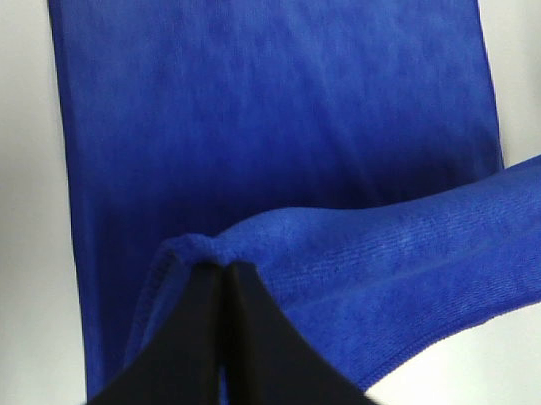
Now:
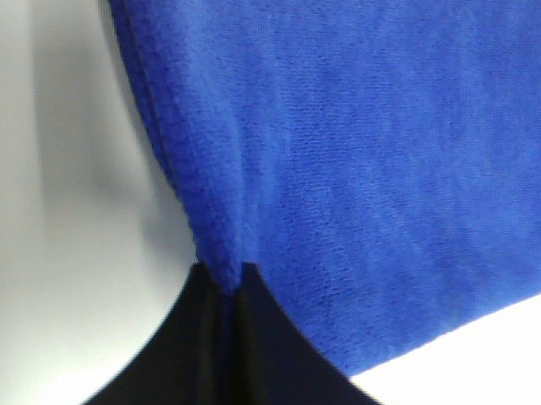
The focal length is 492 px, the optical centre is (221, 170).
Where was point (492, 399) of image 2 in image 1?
[396, 391]
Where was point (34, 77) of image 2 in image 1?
[65, 163]
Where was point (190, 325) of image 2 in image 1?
on the gripper
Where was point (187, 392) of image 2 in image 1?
on the gripper
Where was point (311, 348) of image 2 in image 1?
on the gripper
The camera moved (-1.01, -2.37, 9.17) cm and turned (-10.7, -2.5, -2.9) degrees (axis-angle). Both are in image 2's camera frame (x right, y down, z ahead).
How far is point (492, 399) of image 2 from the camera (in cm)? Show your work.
Match in image 1: (396, 391)
Lens distortion: small
Without the rotation = (396, 391) rotated by (10.7, 2.5, 2.9) degrees = (400, 299)
Shift in y = 299 - 399 = -100 px
Pixels from centre = 299 - 170 = 129 px
Depth = (focal length · move down - pixels from centre · move ahead) / shift = (492 · (-2.37) - 129 · 9.17) / (-100) = (-1166.04 - 1182.93) / (-100) = -2348.97 / (-100) = 23.5 cm
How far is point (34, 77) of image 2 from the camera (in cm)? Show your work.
Match in image 1: (65, 163)
Lens distortion: small
Without the rotation = (65, 163) rotated by (10.7, 2.5, 2.9) degrees = (88, 63)
Shift in x = 88 - 34 = 54 px
Pixels from centre = 88 - 221 = -133 px
Depth = (focal length · move right - pixels from centre · move ahead) / shift = (492 · (-1.01) - (-133) · 9.17) / 54 = (-496.92 - (-1219.61)) / 54 = 722.69 / 54 = 13.4 cm
